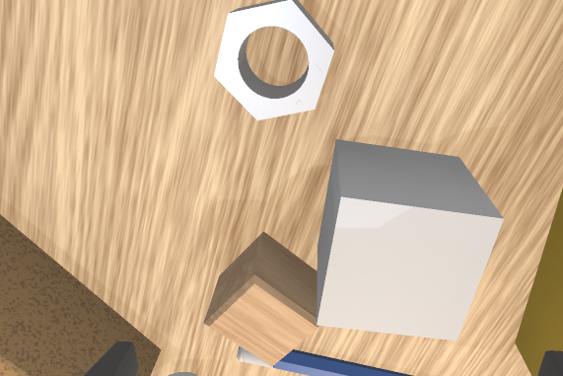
In the left-right direction, how far is the block at [265, 300] from the fingers?
-> left by 0.020m
Camera-to-block at [265, 300] range?
A) 0.126m B) 0.028m C) 0.059m D) 0.013m
-> A) 0.126m
In the wrist camera image, what side-to-side and up-down translation aligns the tool tip with the nut?
A) right by 0.022m, down by 0.054m B) right by 0.022m, up by 0.054m C) left by 0.022m, down by 0.054m D) left by 0.022m, up by 0.054m
-> D) left by 0.022m, up by 0.054m
What's the planar correction from the current tool axis to the block at [401, 242]?
A) right by 0.014m, down by 0.024m B) right by 0.014m, up by 0.024m
-> B) right by 0.014m, up by 0.024m
What's the hand-relative offset to the point at [500, 190]?
A) right by 0.050m, up by 0.019m, forward by 0.049m B) left by 0.050m, up by 0.019m, forward by 0.049m
-> A) right by 0.050m, up by 0.019m, forward by 0.049m
my fingertips and the point at [508, 64], less than 0.05m apart?
A) Yes B) No
-> B) No
Guess how far the block at [401, 242] is from the lens.
A) 0.207m B) 0.104m C) 0.026m D) 0.052m
-> B) 0.104m
how far forward along the gripper's axis is the nut relative to the finger tips
A) 0.018m B) 0.037m C) 0.009m D) 0.004m
-> B) 0.037m
